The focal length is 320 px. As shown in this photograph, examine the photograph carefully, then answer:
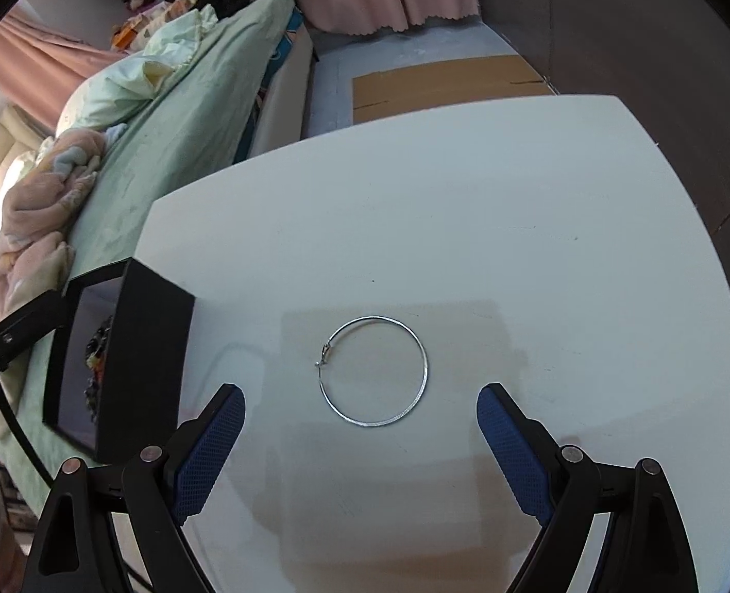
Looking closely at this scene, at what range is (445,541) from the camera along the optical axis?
0.100 m

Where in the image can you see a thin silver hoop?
(374, 370)

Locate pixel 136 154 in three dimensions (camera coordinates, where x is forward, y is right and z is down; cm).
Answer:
(36.2, -35.3, -22.3)

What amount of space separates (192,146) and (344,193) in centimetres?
30.8

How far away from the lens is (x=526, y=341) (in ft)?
0.404

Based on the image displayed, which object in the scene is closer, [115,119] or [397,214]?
[397,214]

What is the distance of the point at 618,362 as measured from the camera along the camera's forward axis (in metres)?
0.104

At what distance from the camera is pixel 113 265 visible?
0.477ft

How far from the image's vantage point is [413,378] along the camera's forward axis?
133 mm

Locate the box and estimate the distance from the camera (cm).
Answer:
[149,354], 14.7 cm

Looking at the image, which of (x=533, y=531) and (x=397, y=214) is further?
(x=397, y=214)

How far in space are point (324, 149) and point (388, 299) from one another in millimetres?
126

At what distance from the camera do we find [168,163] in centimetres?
31.6

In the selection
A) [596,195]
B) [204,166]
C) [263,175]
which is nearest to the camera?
[596,195]

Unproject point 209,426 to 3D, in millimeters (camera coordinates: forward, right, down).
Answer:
(81, -46, 39)

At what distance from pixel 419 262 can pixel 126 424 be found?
0.581 feet

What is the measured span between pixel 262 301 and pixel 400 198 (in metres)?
0.096

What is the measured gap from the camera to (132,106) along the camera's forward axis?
45.7 centimetres

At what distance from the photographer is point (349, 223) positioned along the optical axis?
175 millimetres
